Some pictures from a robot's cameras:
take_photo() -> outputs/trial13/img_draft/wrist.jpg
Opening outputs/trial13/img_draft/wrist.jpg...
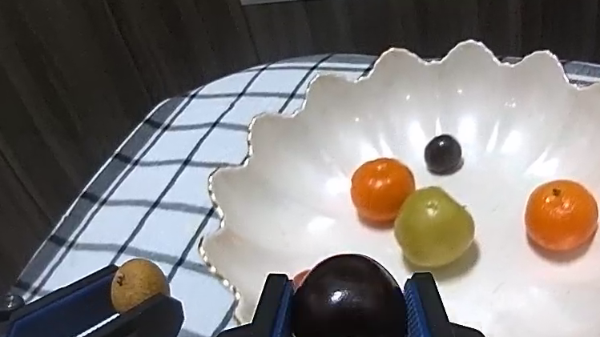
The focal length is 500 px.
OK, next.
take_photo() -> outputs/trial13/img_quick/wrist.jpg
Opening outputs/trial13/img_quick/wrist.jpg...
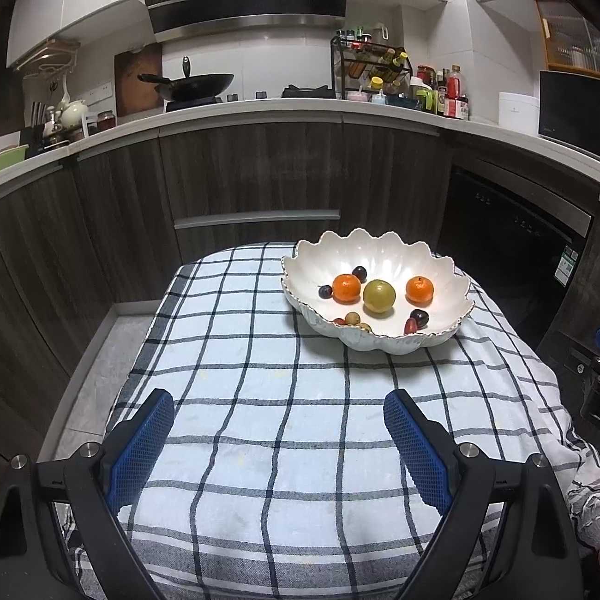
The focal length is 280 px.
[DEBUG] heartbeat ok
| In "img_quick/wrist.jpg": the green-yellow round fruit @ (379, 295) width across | 0.048 meters. |
